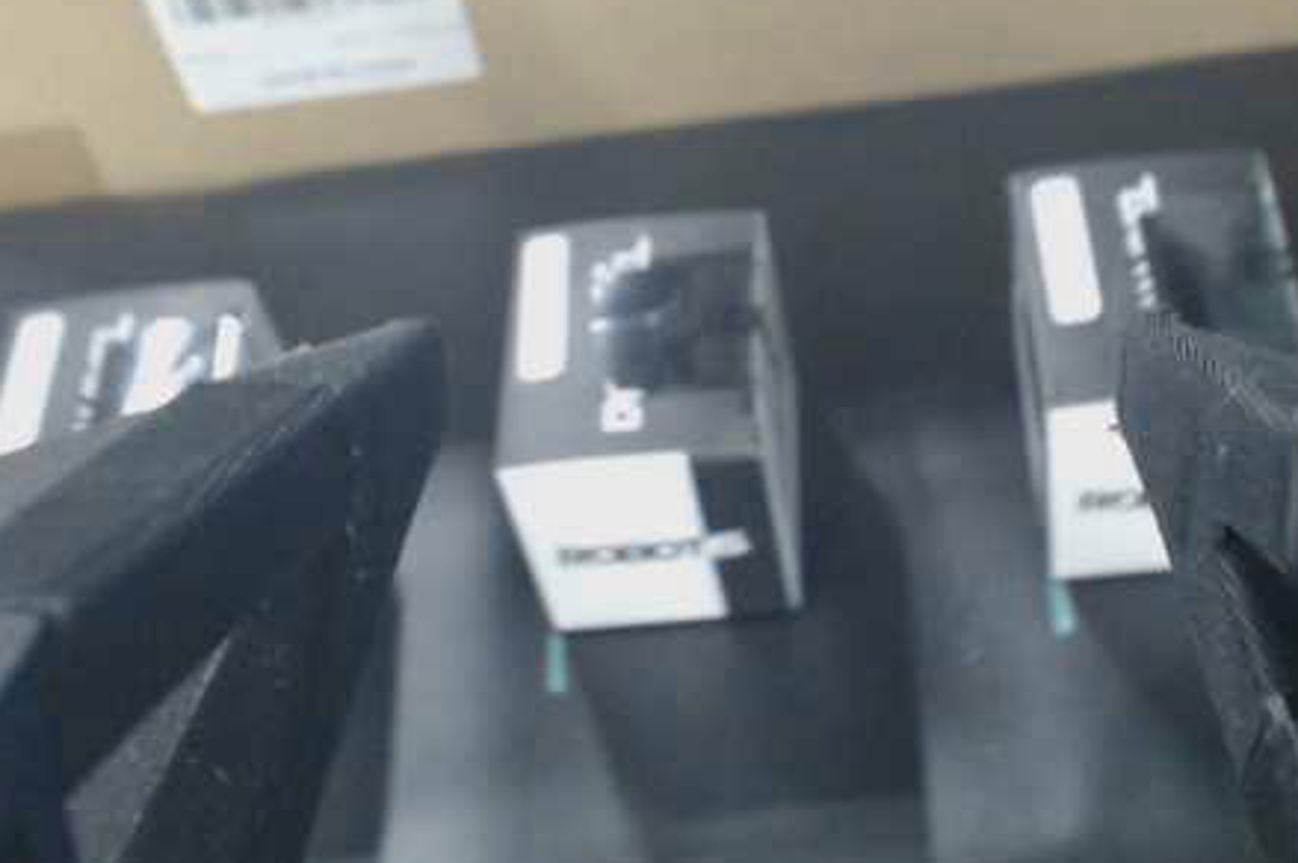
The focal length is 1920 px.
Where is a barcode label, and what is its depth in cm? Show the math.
Position in the image: (314, 25)
Edge pixels: (161, 46), (469, 9)
Span in the image = sqrt((469 - 161)^2 + (46 - 9)^2) = 310 px
True span ≈ 7.2 cm
Distance = focal length * true span / span in the image = 1920 * 7.2 / 310 = 44.6 cm
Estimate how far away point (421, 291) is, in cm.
44.3
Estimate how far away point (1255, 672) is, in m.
0.135
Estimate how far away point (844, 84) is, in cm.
46.3
